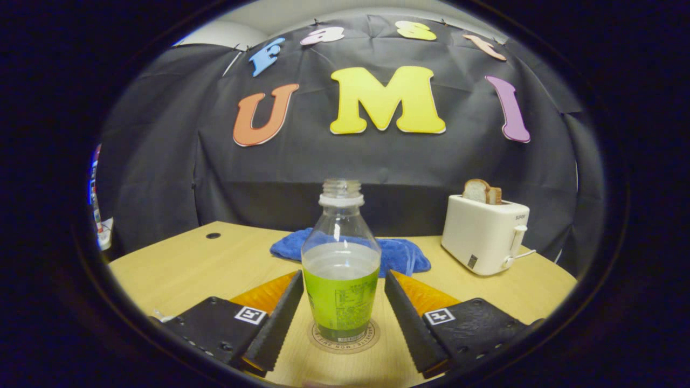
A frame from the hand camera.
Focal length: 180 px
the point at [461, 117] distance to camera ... 390 millimeters
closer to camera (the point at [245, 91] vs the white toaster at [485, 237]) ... the white toaster at [485, 237]
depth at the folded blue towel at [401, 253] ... 352 millimeters
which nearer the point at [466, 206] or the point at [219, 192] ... the point at [466, 206]
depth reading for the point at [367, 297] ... 122 millimeters
